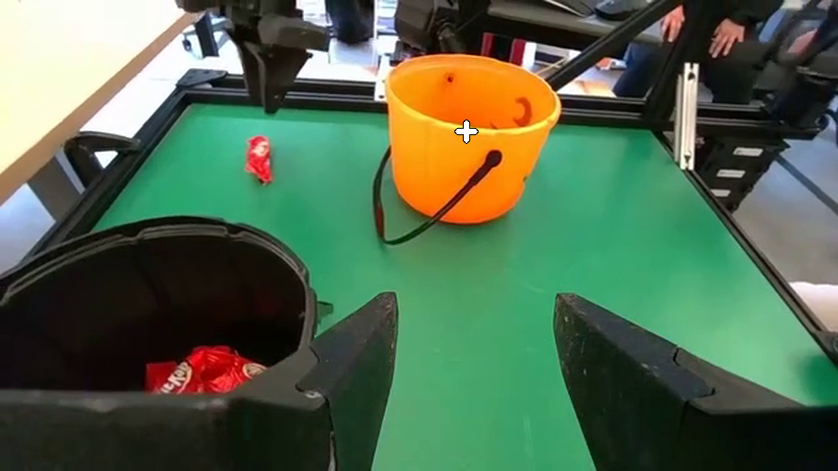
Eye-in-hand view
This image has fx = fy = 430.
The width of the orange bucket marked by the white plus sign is 0.157 metres.
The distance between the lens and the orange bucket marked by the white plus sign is 0.364 metres.
